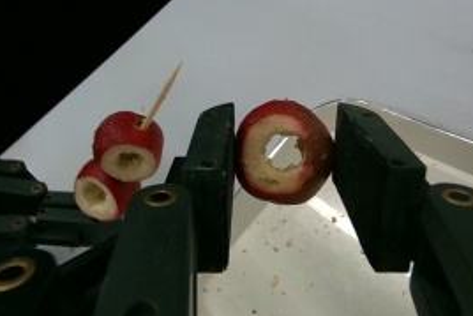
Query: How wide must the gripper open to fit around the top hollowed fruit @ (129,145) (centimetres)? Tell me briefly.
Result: The true width of the top hollowed fruit @ (129,145) is 2.9 centimetres.
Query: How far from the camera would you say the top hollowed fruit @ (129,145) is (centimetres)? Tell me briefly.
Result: The camera sees the top hollowed fruit @ (129,145) at a depth of 15.7 centimetres.
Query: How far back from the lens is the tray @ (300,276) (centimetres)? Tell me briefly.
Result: The z-distance from the camera to the tray @ (300,276) is 18.3 centimetres.
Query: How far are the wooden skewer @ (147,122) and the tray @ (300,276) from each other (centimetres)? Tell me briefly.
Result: The estimated distance from the tray @ (300,276) to the wooden skewer @ (147,122) is 10.3 centimetres.
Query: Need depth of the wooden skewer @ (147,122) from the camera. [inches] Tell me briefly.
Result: Measured from the camera, the wooden skewer @ (147,122) is 6.4 inches away.
